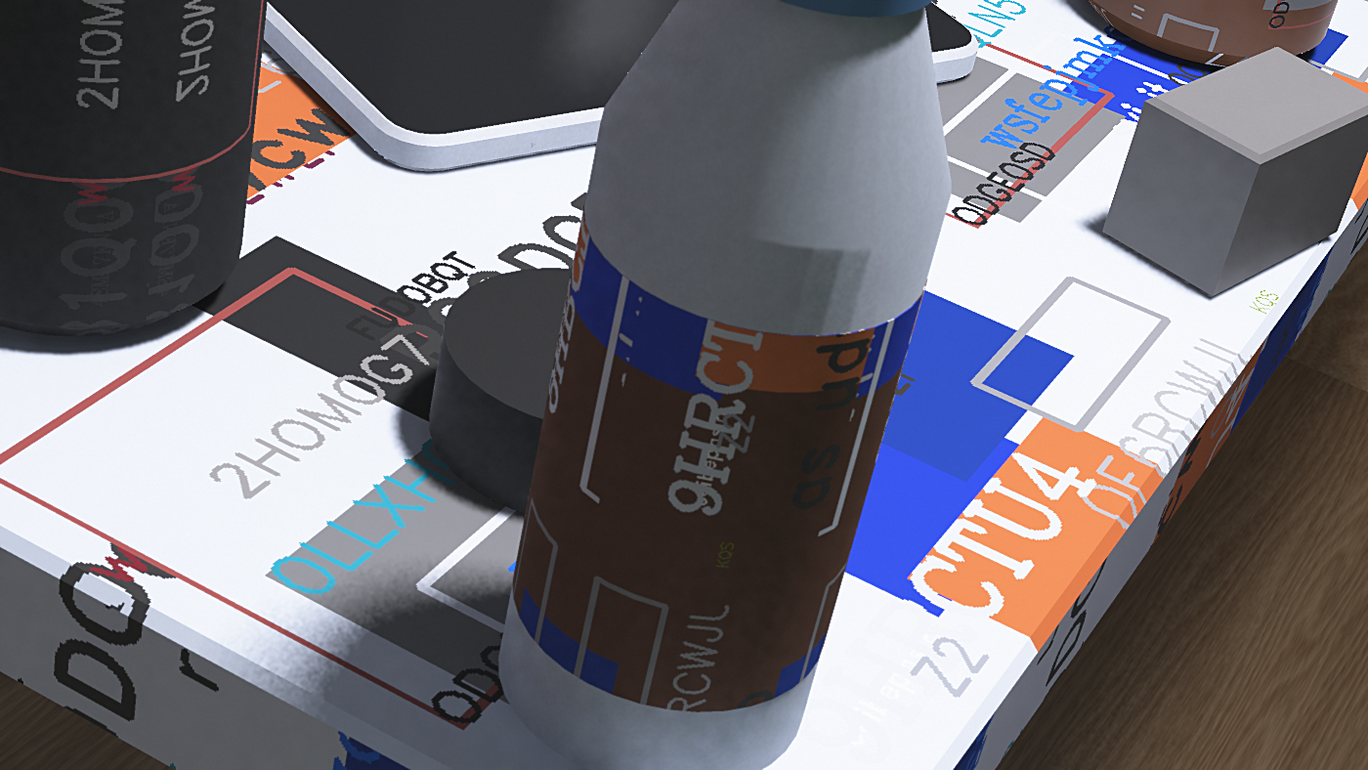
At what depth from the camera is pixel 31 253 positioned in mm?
408

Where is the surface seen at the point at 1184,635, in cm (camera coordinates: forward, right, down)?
(157.6, 31.2, 15.6)

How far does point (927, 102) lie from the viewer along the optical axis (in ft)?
1.041

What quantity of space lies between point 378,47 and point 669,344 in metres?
0.209

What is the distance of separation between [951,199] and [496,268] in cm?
10.6

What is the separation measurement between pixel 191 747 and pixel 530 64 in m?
0.188

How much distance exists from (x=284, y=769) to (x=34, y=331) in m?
0.097

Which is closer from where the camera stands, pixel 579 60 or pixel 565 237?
pixel 565 237

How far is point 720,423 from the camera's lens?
326mm

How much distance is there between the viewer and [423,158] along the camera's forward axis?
0.488 meters

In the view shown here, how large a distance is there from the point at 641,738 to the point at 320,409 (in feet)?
0.315

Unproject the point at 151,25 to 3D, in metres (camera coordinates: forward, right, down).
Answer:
(0.390, -0.082, -0.055)

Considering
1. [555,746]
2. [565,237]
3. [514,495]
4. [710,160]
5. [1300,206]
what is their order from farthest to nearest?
[1300,206] → [565,237] → [514,495] → [555,746] → [710,160]

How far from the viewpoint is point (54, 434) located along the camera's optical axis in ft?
1.320

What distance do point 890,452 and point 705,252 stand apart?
0.136 meters

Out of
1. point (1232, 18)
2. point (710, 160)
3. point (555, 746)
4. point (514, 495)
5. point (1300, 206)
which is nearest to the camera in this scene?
point (710, 160)

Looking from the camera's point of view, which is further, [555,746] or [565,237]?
[565,237]

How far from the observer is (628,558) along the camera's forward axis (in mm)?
341

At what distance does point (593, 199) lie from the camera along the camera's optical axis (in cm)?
32.8

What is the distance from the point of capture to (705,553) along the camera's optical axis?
0.337m

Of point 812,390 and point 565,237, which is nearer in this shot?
point 812,390

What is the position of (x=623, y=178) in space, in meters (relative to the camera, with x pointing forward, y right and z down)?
(0.318, -0.008, -0.026)

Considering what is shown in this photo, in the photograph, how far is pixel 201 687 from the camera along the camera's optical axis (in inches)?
14.65
